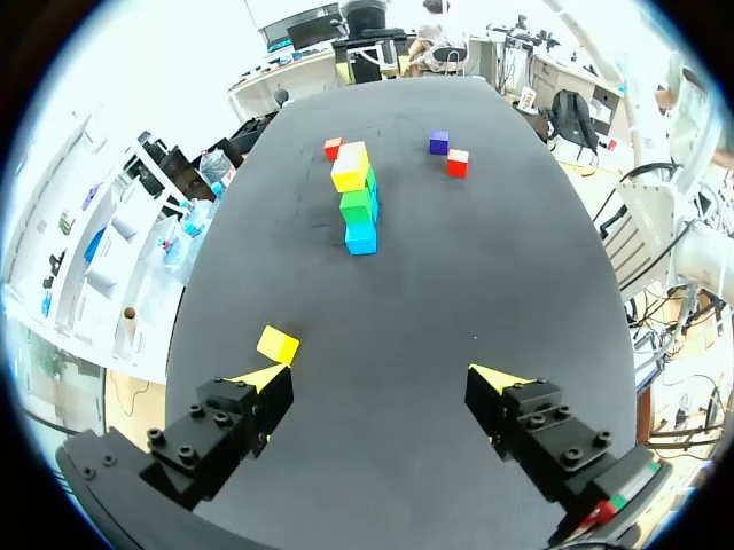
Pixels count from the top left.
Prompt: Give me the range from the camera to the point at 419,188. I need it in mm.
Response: 330 mm

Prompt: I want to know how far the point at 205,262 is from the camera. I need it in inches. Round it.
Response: 14 in

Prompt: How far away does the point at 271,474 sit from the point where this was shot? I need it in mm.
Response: 188 mm

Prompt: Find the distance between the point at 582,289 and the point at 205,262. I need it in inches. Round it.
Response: 23 in

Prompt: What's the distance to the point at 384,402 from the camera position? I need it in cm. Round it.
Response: 21 cm

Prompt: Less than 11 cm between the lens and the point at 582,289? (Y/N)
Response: N

